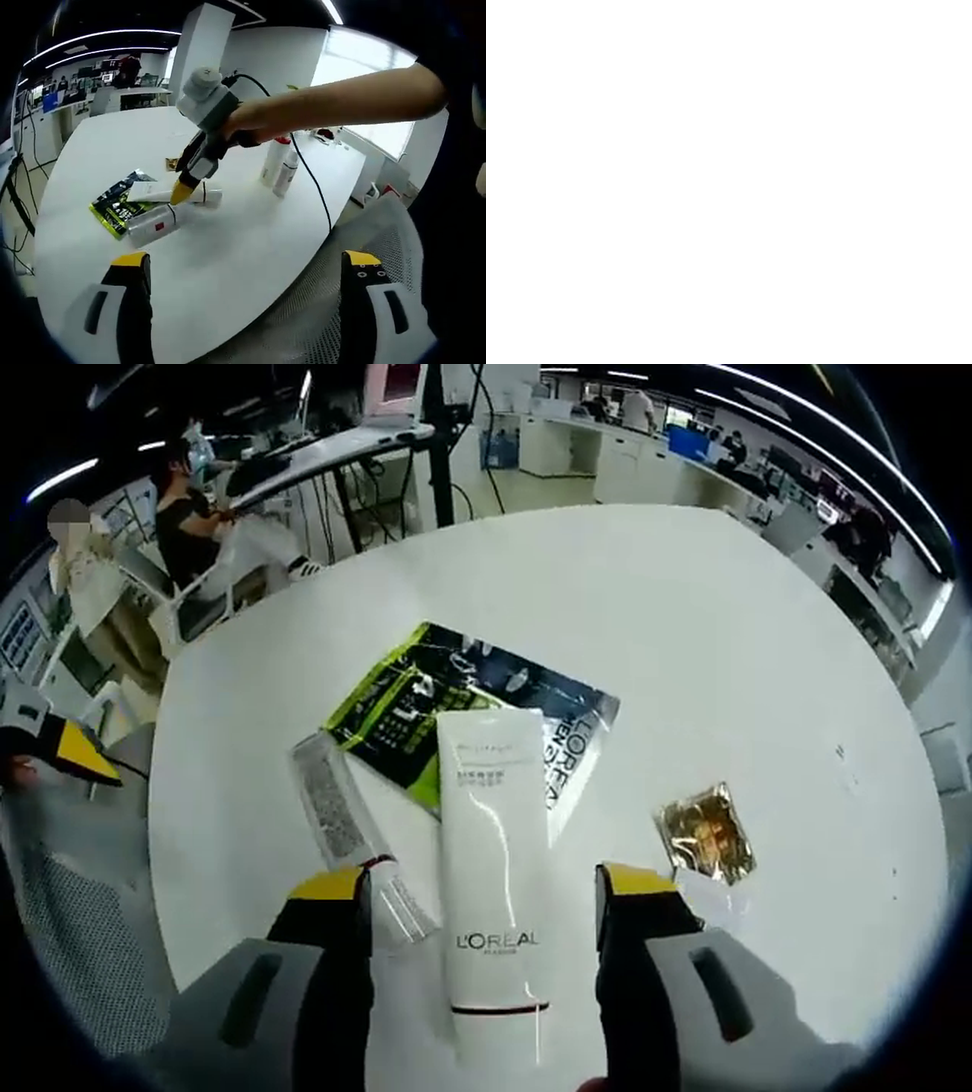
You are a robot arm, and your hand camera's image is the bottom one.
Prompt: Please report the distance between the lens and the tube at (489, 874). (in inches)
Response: 5.1 inches

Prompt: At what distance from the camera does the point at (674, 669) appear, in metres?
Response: 0.222 metres

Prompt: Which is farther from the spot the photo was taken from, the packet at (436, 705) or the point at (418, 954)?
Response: The packet at (436, 705)

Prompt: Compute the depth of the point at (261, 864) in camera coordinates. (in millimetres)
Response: 148 millimetres

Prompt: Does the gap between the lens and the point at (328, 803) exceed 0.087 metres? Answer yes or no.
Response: Yes

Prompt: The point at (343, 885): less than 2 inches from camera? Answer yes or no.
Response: No

